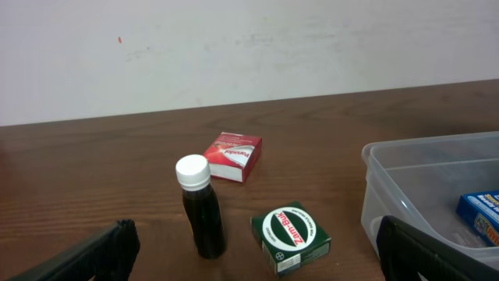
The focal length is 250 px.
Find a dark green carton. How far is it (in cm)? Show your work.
Location: (293, 240)
Opposite edges: (278, 207), (305, 264)
Apparent size = √((305 - 278)² + (264 - 207)²) = 63 px
Real size ≈ 6.3 cm
Depth = focal length · real size / apparent size = 250 · 6.3 / 63 = 25.0 cm
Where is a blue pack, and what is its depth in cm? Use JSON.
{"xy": [477, 211], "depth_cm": 26.1}
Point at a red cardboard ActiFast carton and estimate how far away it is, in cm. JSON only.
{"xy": [232, 152], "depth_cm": 37.7}
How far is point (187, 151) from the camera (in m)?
0.452
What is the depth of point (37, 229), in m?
0.318
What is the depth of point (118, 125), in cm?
56.3
